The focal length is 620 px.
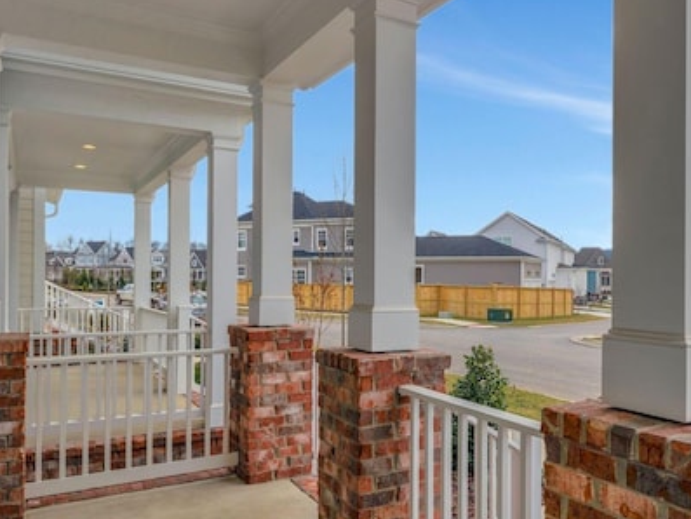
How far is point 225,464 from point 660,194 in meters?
3.65

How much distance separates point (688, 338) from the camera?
55.2 inches

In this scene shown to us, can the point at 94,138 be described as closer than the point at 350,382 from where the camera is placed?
No

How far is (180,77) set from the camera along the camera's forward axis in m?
4.93

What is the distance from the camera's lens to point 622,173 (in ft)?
5.18

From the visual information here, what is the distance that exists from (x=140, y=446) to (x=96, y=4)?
317 cm

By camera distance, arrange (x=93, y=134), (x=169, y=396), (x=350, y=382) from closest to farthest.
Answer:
(x=350, y=382)
(x=169, y=396)
(x=93, y=134)

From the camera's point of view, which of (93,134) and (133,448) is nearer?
(133,448)

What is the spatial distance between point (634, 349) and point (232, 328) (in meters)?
3.35

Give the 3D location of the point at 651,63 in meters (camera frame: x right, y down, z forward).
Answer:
(0.78, -0.50, 1.51)

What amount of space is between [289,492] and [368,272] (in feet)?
6.12

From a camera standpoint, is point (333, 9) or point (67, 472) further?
point (67, 472)

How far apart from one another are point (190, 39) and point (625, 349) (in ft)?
11.1

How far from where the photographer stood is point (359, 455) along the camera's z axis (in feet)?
8.69

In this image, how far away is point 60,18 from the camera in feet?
12.2

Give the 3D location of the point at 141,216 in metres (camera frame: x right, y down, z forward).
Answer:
(-2.87, -0.60, 9.26)

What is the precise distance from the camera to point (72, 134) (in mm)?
6634

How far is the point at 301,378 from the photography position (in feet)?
14.0

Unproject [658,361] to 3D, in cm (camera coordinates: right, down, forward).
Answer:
(78, 25, 146)

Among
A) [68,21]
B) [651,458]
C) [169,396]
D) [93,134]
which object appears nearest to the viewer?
[651,458]

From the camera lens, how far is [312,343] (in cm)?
427

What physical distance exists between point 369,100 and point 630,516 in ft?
6.69

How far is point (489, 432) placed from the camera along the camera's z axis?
2.39 meters
